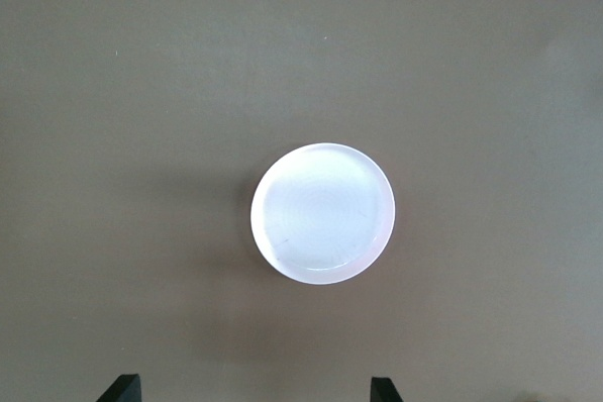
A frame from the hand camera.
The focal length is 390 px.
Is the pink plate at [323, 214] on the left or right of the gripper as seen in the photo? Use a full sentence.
To line up with the pink plate at [323, 214], the gripper must shift right.
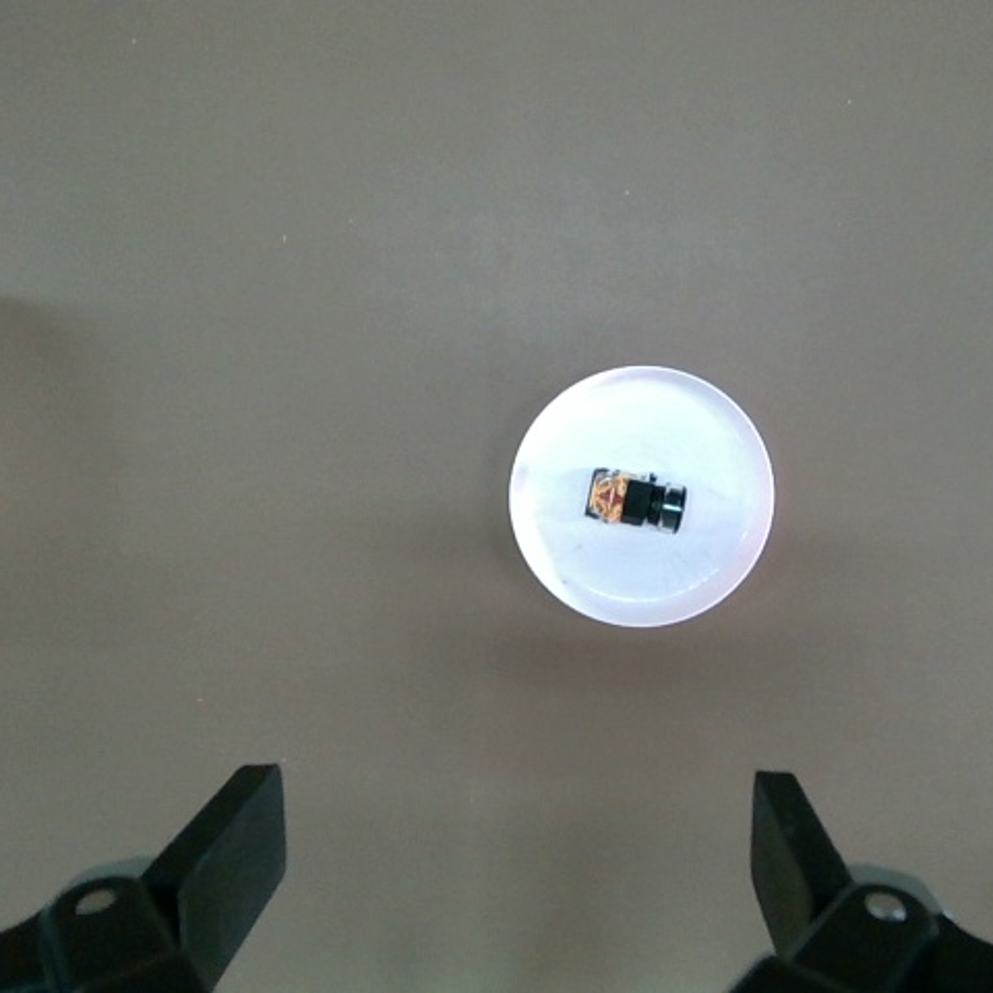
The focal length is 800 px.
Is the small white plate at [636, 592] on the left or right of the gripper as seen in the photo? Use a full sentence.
To line up with the small white plate at [636, 592], the gripper must shift right.
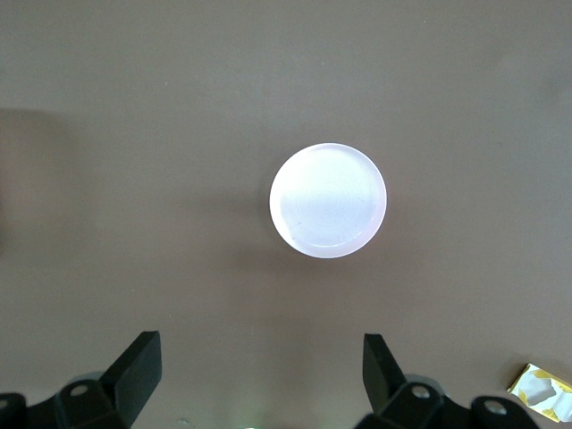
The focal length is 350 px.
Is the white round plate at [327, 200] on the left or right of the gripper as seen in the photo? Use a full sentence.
To line up with the white round plate at [327, 200], the gripper must shift right.
